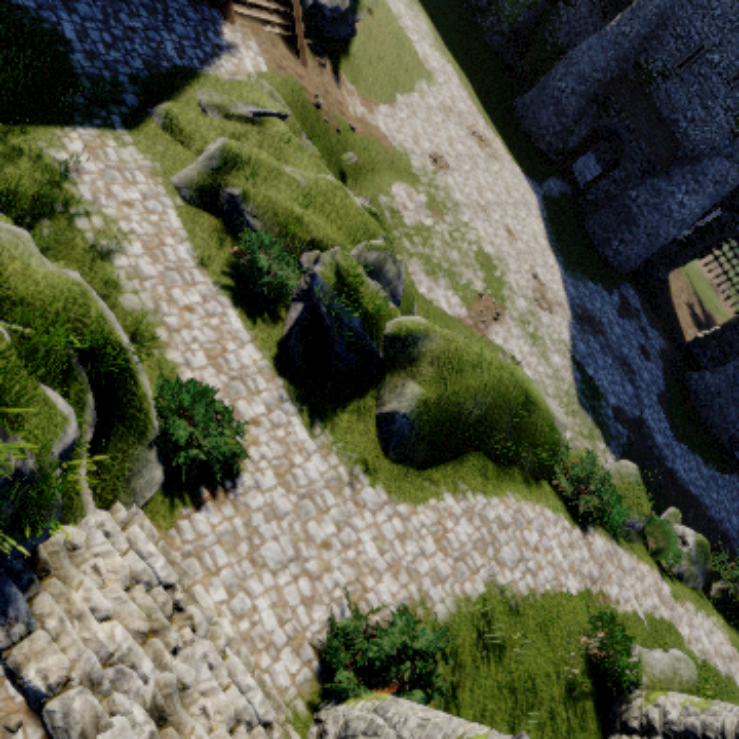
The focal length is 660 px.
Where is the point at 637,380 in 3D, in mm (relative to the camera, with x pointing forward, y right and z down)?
(32424, 13500, 579)

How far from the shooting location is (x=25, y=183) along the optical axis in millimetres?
13188

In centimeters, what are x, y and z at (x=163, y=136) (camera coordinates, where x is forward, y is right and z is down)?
(1619, -499, -567)

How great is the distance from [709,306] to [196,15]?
41594mm

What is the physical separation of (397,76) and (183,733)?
28.9 metres

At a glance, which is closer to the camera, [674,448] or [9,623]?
[9,623]

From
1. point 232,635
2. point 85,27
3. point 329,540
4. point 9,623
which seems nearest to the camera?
point 9,623

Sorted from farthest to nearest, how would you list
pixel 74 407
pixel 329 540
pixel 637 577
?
pixel 637 577, pixel 329 540, pixel 74 407

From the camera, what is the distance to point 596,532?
63.1ft

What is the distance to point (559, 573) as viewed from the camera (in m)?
16.4

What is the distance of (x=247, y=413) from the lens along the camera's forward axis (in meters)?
13.2

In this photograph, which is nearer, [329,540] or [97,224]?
[329,540]

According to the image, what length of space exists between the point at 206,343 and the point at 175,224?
315 centimetres

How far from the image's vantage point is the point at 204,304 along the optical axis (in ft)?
46.2

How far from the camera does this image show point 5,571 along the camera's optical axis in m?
7.55

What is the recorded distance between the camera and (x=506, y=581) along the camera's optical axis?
14917 mm

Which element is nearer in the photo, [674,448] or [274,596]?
[274,596]

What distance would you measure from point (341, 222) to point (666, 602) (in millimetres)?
15279

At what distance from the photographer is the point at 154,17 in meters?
18.2

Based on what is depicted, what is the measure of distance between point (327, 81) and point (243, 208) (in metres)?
11.2

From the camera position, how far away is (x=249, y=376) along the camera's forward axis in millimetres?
13752

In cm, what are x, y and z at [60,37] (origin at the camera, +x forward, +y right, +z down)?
(1570, -721, -777)

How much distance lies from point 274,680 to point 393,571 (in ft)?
11.3
